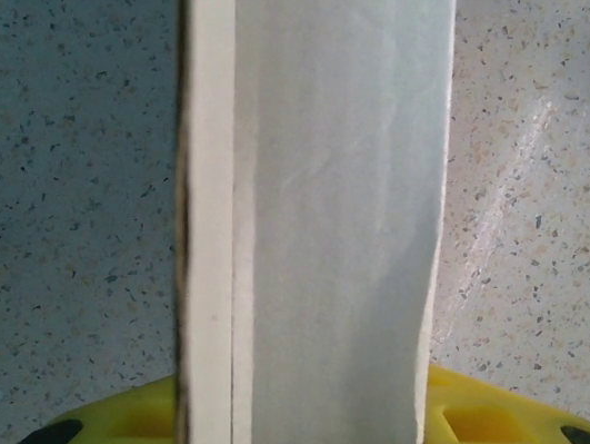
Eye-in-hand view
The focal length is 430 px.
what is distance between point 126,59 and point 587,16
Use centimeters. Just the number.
19.4
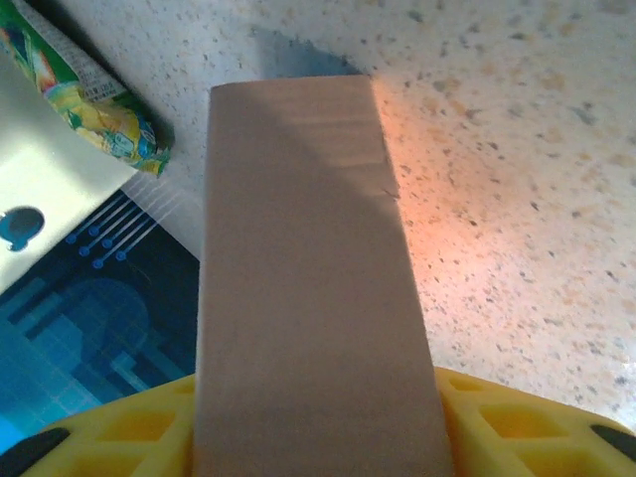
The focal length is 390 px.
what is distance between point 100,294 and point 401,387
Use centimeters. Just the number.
79.6
